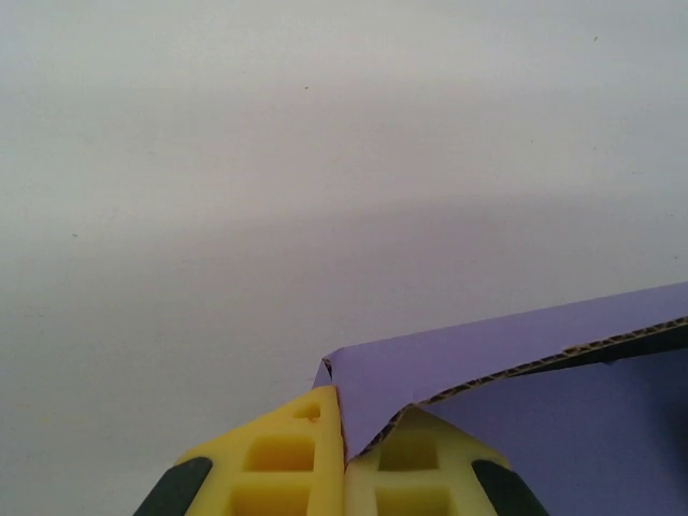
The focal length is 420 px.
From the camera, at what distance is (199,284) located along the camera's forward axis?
20.0cm

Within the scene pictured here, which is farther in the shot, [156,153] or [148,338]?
[156,153]

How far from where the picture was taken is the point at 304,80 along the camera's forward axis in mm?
254

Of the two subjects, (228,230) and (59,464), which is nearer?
(59,464)

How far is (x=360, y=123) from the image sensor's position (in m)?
0.249

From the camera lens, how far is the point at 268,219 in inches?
8.57

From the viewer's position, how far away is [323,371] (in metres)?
0.192

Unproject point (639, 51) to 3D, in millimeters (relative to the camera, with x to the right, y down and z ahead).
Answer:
(225, -156, 314)

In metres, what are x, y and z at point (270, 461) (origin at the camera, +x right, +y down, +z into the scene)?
(-0.012, 0.035, 0.073)

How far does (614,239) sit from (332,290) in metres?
0.173

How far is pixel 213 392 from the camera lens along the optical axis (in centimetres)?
18.4

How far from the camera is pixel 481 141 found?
0.849ft

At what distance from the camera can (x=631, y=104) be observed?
292mm

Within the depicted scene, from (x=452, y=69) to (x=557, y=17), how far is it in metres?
0.111

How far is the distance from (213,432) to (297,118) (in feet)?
0.558

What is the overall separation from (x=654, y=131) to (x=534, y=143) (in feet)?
0.314
